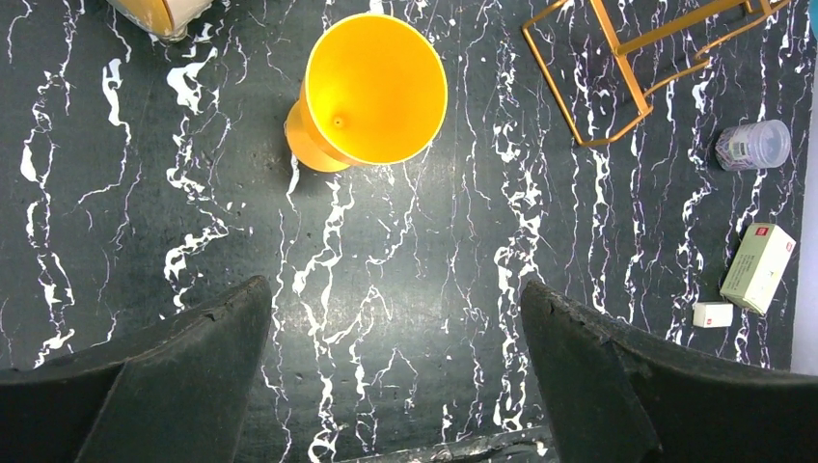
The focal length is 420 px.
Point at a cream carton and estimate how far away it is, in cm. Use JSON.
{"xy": [765, 250], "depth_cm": 55.0}
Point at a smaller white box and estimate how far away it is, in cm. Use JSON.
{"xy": [711, 313], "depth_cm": 55.6}
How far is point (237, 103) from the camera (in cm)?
36.0
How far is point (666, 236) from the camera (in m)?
0.538
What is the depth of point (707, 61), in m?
0.493
